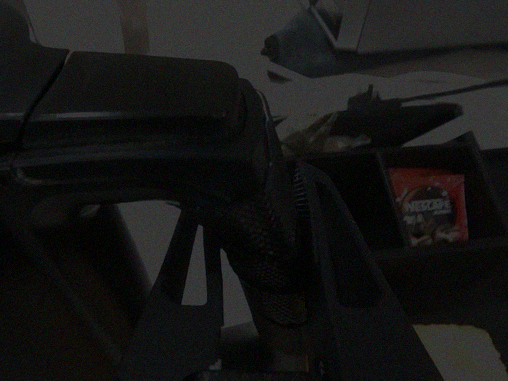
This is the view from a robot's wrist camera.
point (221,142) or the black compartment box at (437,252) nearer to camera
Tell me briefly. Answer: Point (221,142) is nearer.
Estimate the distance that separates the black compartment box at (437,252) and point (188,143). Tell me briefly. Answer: Approximately 24.9 cm.
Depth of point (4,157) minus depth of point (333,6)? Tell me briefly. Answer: Just about -39.9 cm.
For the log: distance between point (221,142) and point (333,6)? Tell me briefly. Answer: I'd say 45.3 cm.
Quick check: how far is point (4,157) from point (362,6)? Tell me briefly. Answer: About 45.4 cm.
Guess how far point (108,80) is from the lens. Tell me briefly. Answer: I'd say 8.5 cm.
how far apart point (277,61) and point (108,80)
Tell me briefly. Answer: Best guess: 45.0 cm.
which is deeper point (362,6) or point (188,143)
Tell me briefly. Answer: point (362,6)
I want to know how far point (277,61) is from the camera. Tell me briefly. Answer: It's about 50.9 cm away.
